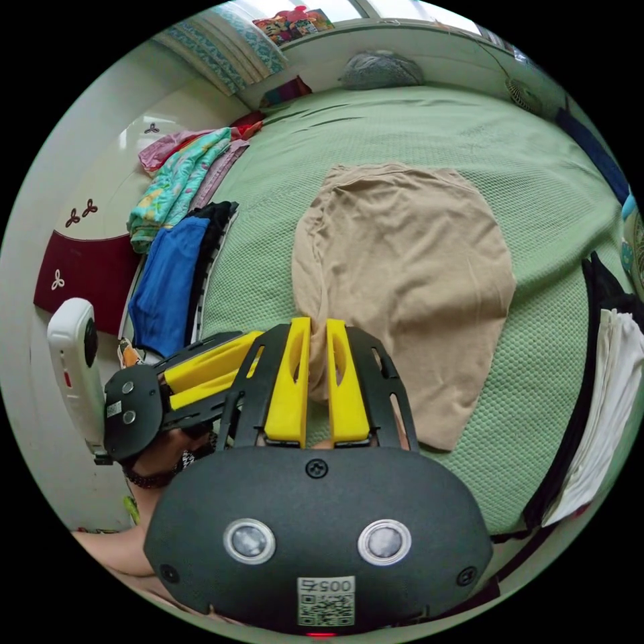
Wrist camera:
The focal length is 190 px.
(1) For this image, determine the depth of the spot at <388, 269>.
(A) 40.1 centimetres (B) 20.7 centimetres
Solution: (B) 20.7 centimetres
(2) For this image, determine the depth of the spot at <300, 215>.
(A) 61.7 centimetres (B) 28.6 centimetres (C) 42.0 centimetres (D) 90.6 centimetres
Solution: (B) 28.6 centimetres
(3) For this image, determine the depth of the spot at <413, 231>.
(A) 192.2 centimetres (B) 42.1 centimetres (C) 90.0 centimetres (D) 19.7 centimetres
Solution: (D) 19.7 centimetres
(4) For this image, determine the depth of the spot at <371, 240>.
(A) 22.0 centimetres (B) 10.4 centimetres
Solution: (A) 22.0 centimetres
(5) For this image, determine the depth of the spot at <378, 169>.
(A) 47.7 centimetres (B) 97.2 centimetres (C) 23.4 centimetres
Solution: (C) 23.4 centimetres
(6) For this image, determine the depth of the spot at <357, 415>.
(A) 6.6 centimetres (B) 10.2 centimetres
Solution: (A) 6.6 centimetres
